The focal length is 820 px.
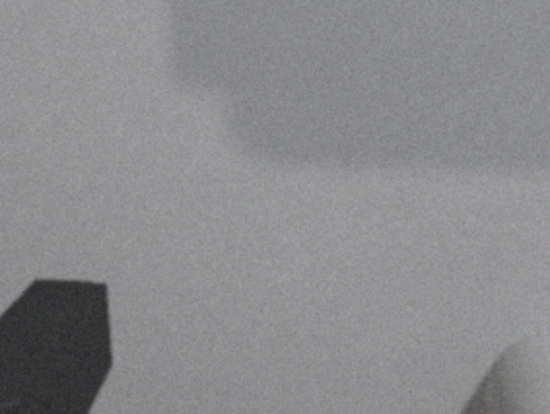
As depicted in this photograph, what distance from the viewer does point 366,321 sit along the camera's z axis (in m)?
0.178

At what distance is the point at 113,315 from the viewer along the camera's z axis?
0.601 ft

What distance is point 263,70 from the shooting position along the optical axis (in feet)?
0.515

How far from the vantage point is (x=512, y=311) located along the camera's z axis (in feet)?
0.568

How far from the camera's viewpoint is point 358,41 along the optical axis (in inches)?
6.00

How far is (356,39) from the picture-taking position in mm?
152
